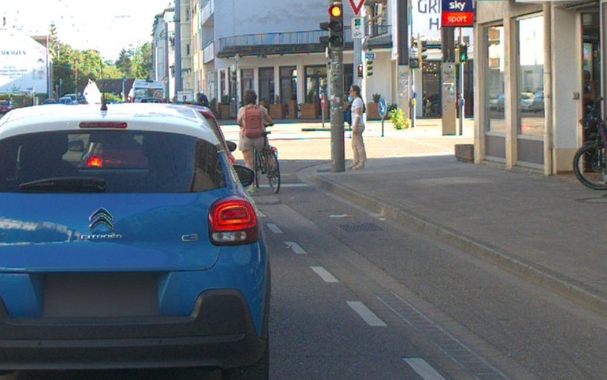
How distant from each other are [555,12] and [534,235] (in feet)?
25.5

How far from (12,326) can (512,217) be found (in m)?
9.09

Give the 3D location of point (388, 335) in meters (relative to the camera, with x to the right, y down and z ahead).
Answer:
(0.56, 0.91, 8.00)

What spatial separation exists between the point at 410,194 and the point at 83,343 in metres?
11.9

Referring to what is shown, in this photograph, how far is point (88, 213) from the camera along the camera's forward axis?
554 cm

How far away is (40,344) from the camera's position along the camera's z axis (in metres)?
5.50

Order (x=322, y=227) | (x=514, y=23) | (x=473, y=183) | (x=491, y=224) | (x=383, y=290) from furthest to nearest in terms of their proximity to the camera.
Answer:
(x=514, y=23) > (x=473, y=183) > (x=322, y=227) > (x=491, y=224) > (x=383, y=290)

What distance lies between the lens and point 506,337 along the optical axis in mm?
7908

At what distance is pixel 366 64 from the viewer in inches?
2305

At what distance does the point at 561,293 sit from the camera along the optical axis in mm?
9416

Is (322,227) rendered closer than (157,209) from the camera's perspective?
No

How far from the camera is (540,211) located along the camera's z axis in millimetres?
14109

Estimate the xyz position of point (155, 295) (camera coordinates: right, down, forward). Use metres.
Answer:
(-0.70, 0.47, 5.59)

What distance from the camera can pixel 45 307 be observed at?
5484 mm

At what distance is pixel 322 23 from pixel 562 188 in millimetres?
58188

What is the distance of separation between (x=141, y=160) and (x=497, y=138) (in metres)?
17.6

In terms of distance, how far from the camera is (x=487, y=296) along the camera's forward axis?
30.8 feet

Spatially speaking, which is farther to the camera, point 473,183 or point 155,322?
point 473,183

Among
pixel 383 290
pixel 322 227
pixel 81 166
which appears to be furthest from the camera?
pixel 322 227

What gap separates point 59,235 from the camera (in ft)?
18.2

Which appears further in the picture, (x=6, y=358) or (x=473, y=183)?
(x=473, y=183)

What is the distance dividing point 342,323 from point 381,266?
9.74 feet

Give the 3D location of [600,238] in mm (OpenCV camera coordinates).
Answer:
(2837, 440, 11639)
